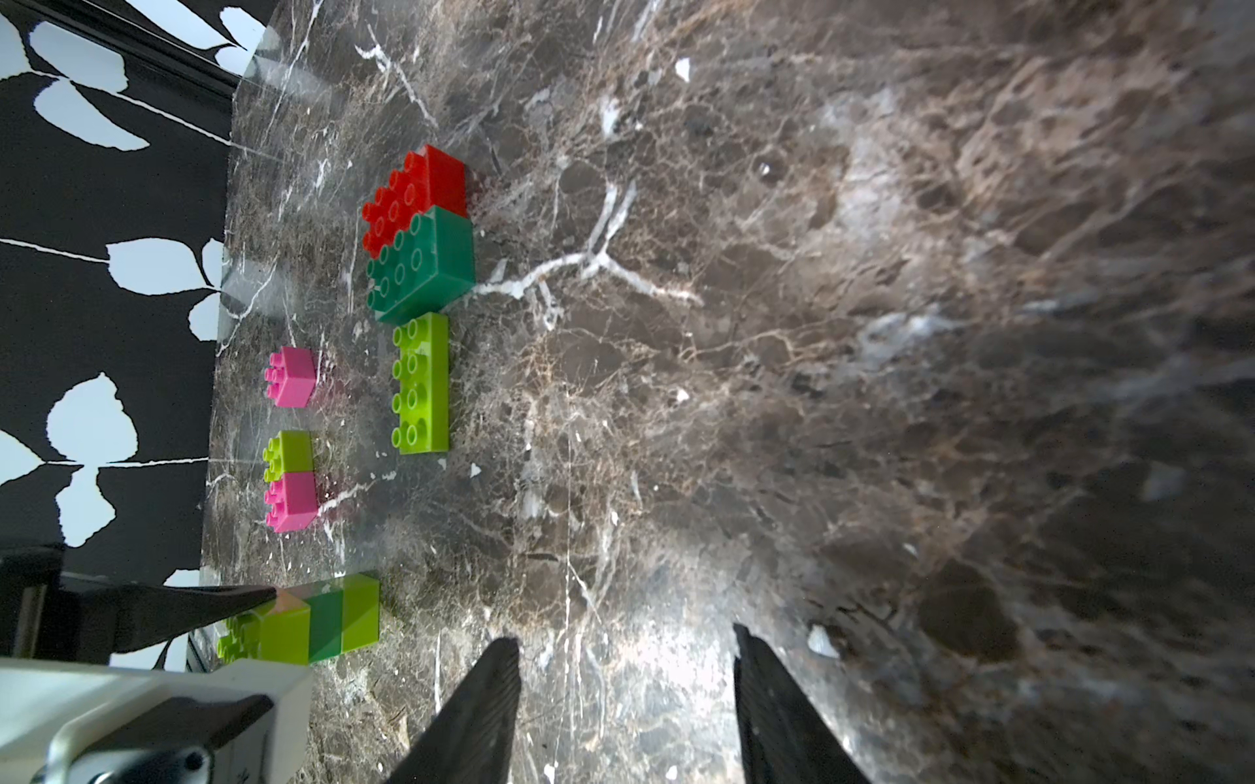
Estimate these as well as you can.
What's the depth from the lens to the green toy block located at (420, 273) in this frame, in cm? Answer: 20.1 centimetres
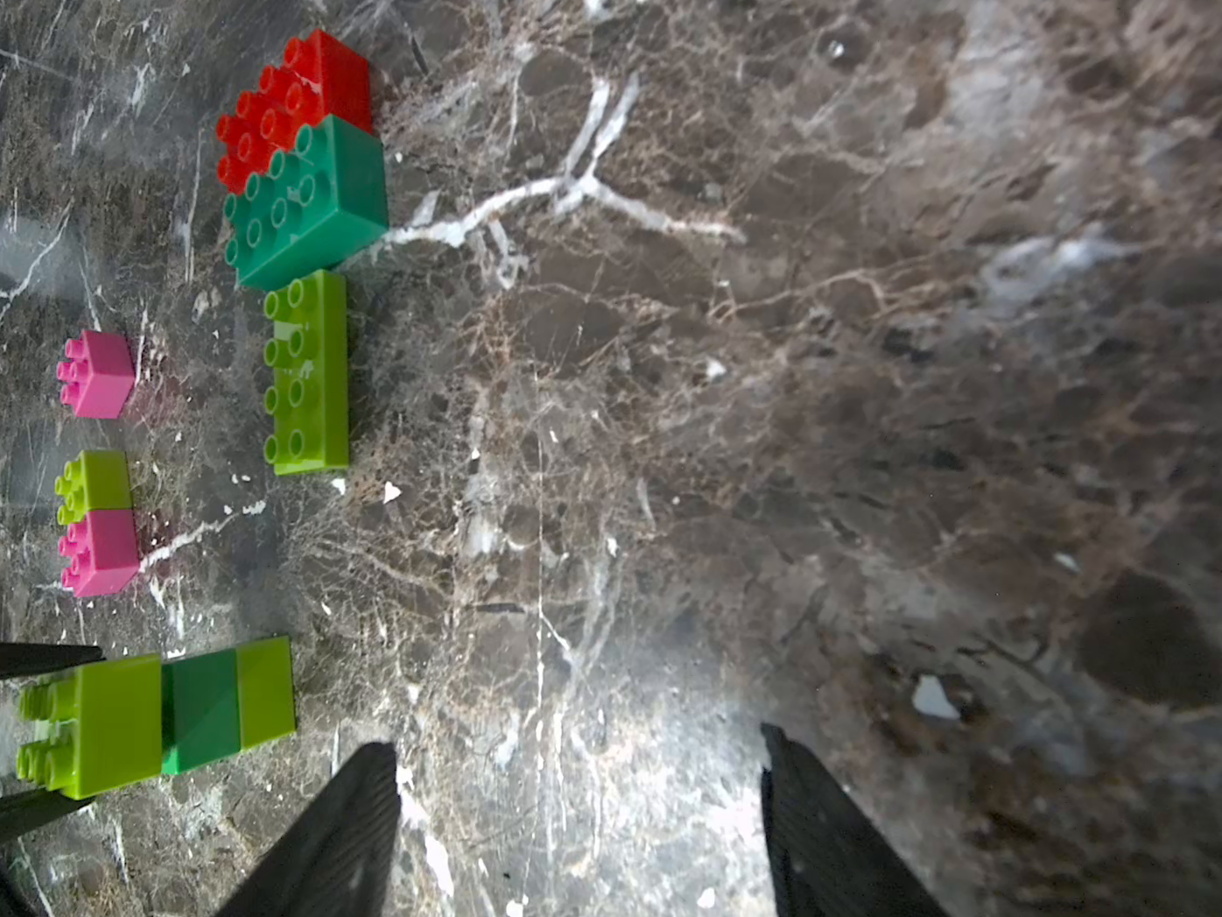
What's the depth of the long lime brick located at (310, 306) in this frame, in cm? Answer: 20.3 centimetres
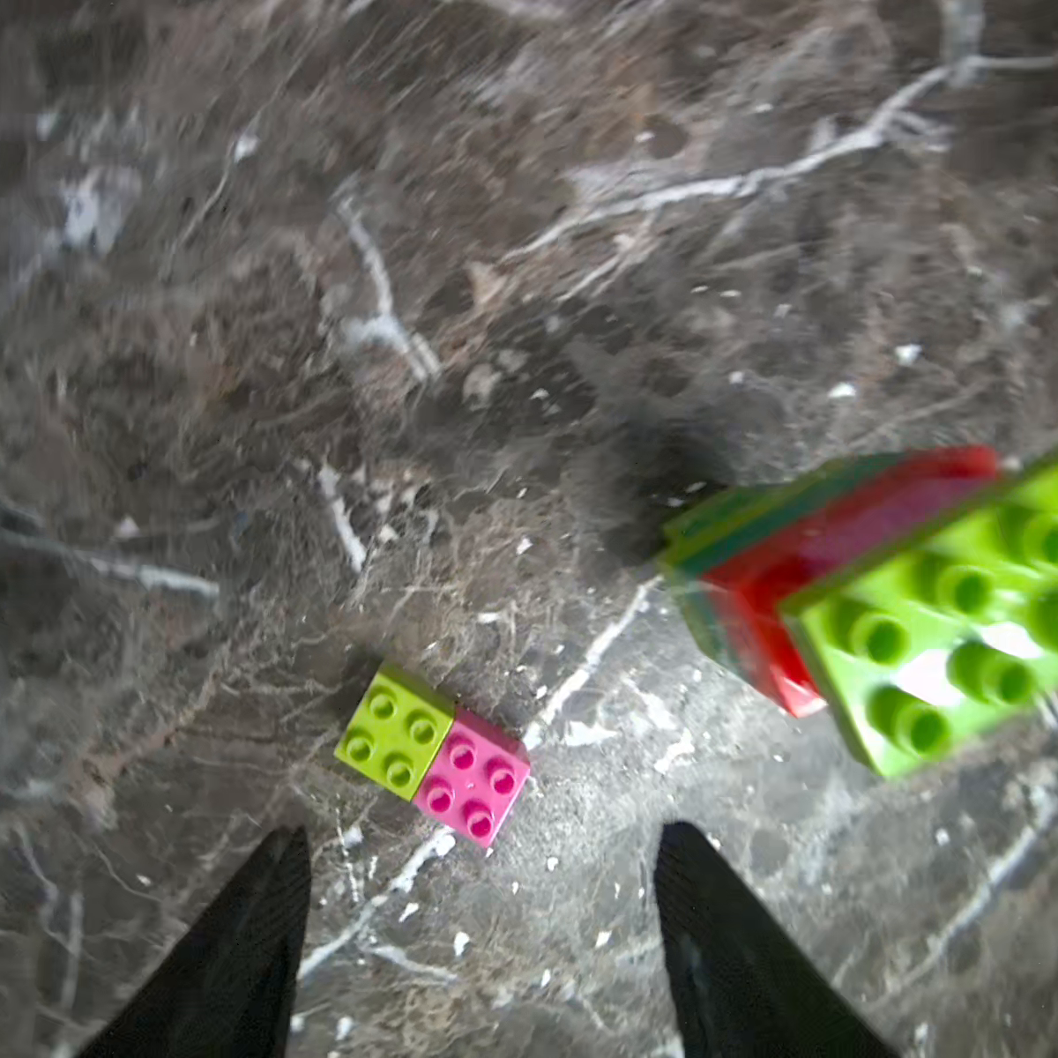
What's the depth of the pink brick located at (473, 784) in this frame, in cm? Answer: 20.8 centimetres
